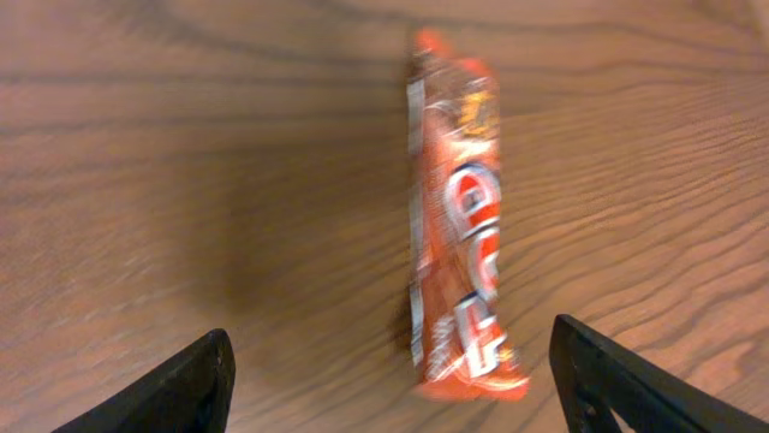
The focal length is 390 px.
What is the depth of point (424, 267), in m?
0.178
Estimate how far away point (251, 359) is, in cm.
16.0
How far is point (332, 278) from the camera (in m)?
0.177
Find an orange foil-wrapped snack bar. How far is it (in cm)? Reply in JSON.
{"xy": [463, 229], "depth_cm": 17.2}
